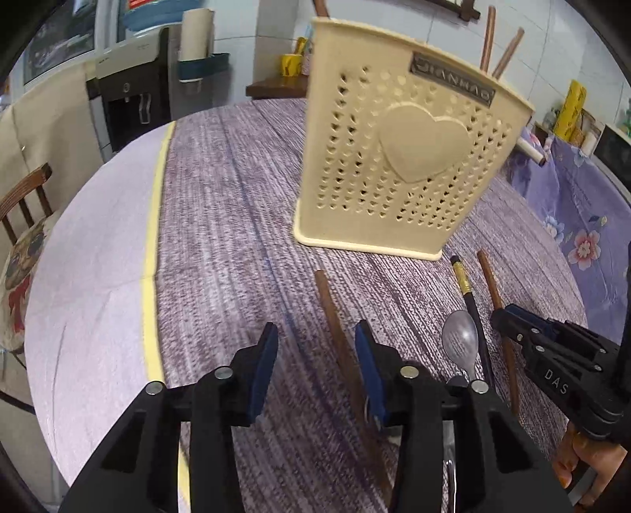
what depth is the spot at (251,261) at
A rough figure will do.

Approx. 17 cm

How much distance lies between the spot at (325,402) and the spot at (422,268), point to point? A rough figure will do.

Approx. 13 cm

Checking: how far is the spot at (328,237) from my camera right now? A rough figure will do.

Approx. 18 cm

